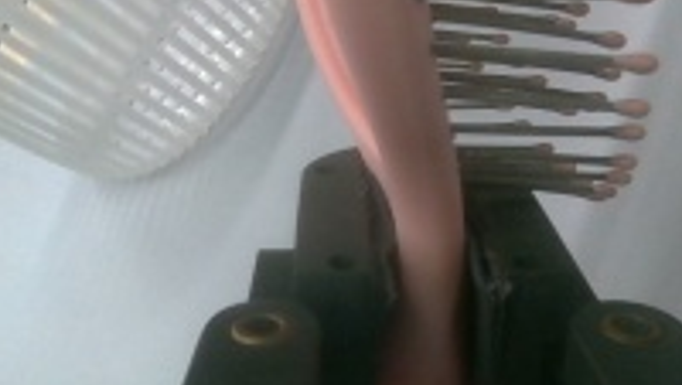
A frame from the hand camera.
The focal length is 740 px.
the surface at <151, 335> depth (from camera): 9.1 inches
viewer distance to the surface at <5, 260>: 11.6 inches
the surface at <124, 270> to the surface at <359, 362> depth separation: 6.9 inches
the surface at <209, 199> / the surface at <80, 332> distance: 2.5 inches
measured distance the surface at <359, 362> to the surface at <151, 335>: 6.7 inches
